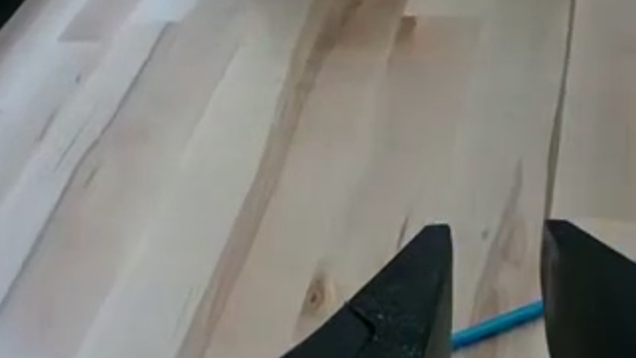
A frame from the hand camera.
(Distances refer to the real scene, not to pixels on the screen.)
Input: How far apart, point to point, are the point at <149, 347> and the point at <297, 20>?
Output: roughly 18.1 cm
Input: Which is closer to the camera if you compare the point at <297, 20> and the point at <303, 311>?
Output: The closer one is the point at <303, 311>.
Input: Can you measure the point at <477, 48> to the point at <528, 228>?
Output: Close to 10.2 cm.
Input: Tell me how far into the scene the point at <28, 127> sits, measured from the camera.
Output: Somewhere near 37.6 cm.
